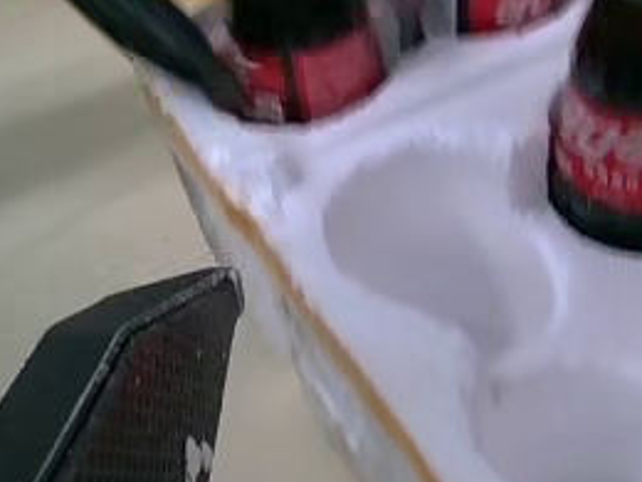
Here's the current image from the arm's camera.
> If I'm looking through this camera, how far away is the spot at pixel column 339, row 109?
12.3 in.
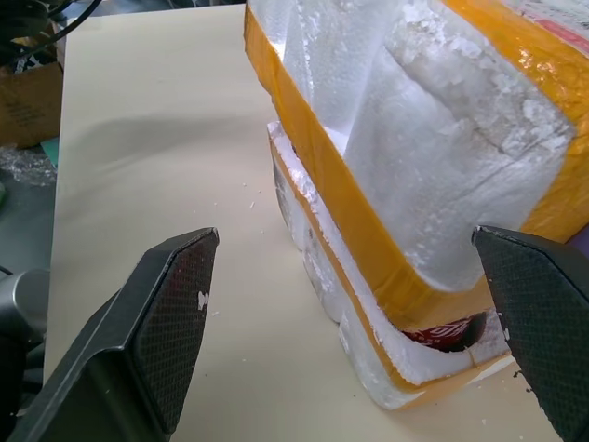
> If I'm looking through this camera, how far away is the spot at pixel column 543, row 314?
2.9 in.
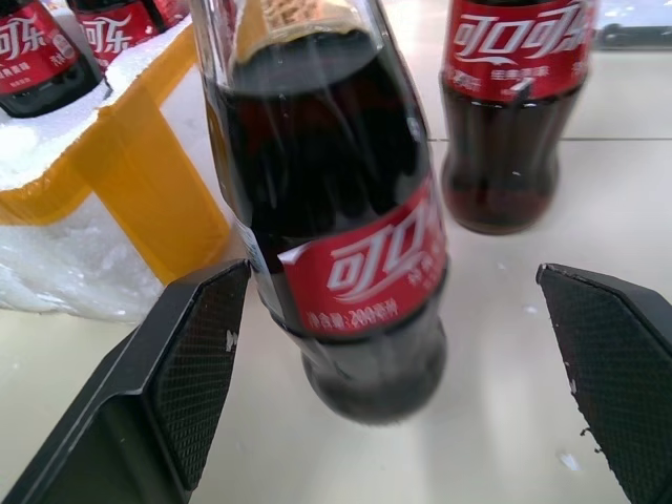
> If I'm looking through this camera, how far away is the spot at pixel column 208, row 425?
2.9 in.
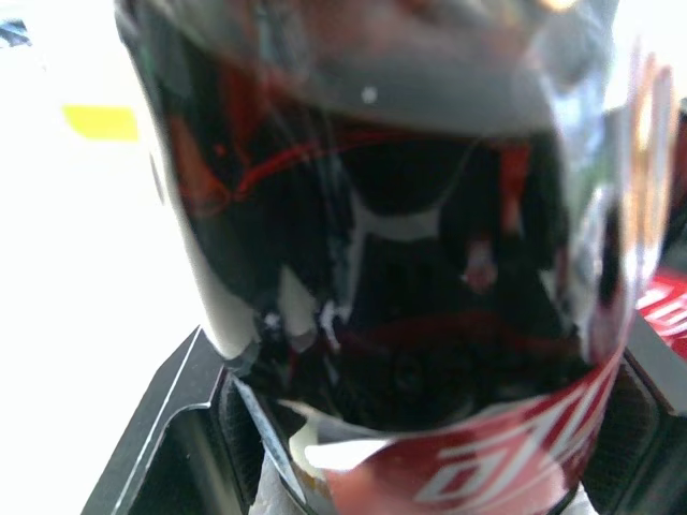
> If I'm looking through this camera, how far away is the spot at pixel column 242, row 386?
2.6 in.
